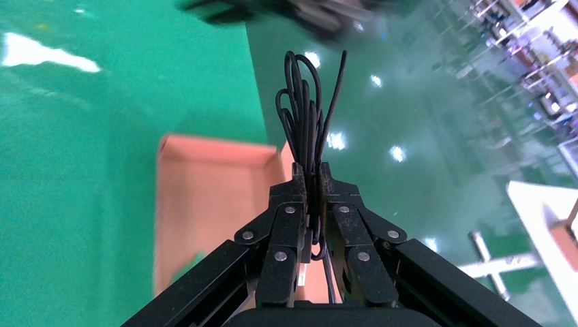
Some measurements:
the point at column 155, row 41 z-depth	20.8 inches
sensor-to-point at column 54, row 18 distance	17.8 inches
depth reading for the point at column 110, row 189	15.0 inches
the point at column 92, row 139 distance to camera	15.6 inches
the point at column 235, row 195 camera distance	18.2 inches
distance camera to the point at column 133, row 123	17.2 inches
depth at the point at column 20, row 81	15.2 inches
est. distance the point at column 155, row 41 to the point at column 20, row 81	8.4 inches
